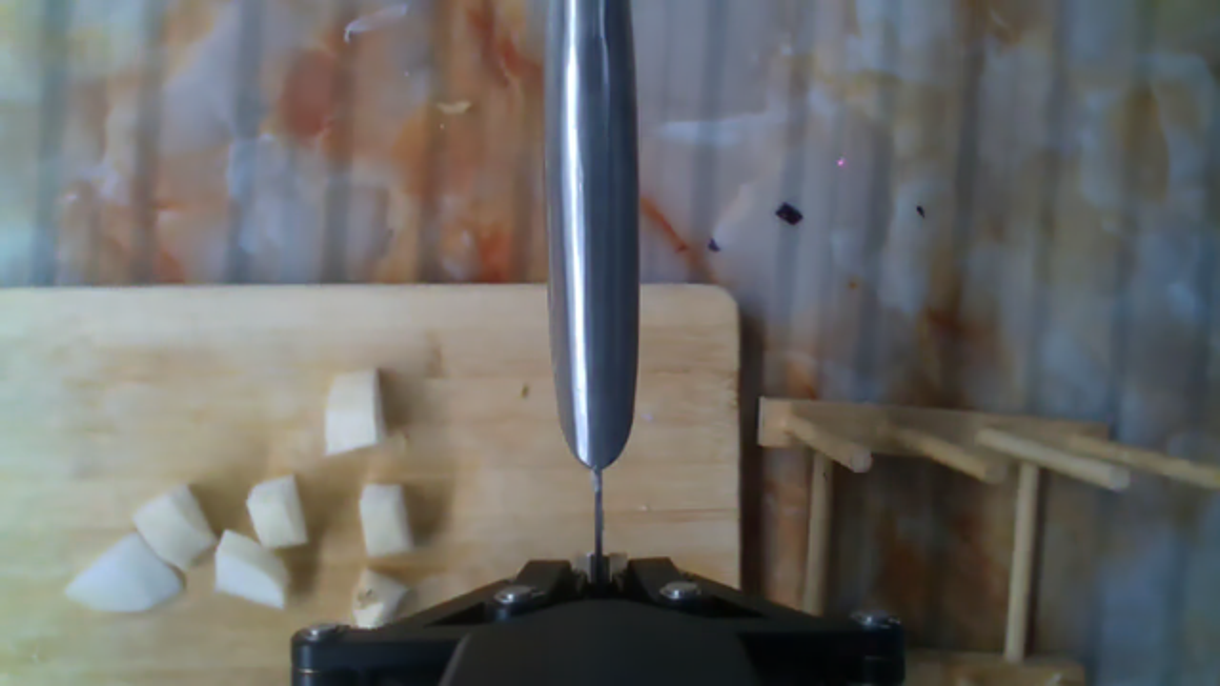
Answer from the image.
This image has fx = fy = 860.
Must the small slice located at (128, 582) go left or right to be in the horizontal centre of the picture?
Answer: Right.
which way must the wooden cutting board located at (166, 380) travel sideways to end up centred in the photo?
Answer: Right.
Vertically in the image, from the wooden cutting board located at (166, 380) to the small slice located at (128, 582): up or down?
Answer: Down.
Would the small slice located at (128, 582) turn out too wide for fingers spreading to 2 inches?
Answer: No.
